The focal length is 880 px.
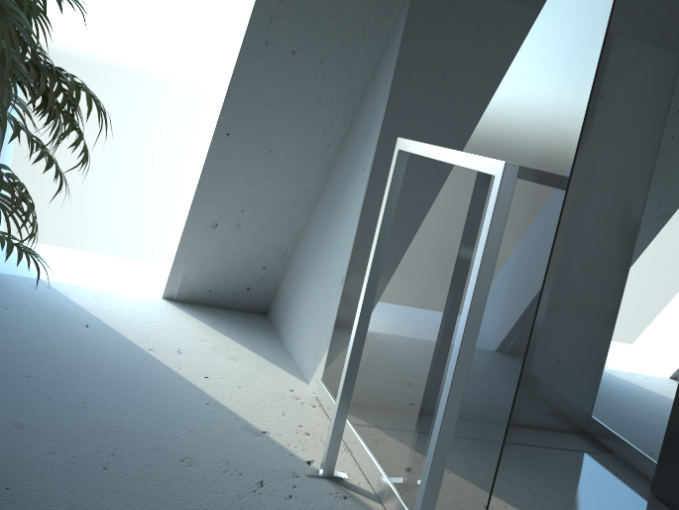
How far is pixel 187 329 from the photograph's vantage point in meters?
3.30

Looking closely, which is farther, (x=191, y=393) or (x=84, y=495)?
(x=191, y=393)

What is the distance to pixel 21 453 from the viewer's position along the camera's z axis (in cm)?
200

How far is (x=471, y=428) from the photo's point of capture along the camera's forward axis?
1.76 meters

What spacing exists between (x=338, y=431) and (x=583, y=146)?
4.39 feet

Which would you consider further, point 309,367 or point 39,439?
point 309,367

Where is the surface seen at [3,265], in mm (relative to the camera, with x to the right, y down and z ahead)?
(-1324, 38, 3589)

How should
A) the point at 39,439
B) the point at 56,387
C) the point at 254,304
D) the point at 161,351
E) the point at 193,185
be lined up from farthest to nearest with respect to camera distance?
the point at 254,304, the point at 193,185, the point at 161,351, the point at 56,387, the point at 39,439

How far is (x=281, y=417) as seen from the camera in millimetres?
2586

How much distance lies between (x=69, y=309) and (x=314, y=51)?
50.5 inches

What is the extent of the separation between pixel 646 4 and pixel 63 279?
2438mm

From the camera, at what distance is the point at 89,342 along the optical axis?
289 centimetres

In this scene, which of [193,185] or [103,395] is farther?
[193,185]

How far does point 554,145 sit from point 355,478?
1058 mm

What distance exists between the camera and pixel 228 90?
9.64 ft

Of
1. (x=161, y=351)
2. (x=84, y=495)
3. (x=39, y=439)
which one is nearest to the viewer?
(x=84, y=495)

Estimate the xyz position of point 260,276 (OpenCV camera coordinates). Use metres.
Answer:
(-0.32, 0.09, 3.63)

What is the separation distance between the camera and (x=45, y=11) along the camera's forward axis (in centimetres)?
180

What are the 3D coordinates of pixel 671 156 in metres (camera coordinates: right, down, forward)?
(1.13, -0.33, 2.90)

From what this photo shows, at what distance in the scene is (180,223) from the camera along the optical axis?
3525mm

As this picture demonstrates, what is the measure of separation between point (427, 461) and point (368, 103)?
5.06 ft

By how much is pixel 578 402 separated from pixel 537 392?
17 centimetres

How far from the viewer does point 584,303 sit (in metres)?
3.01
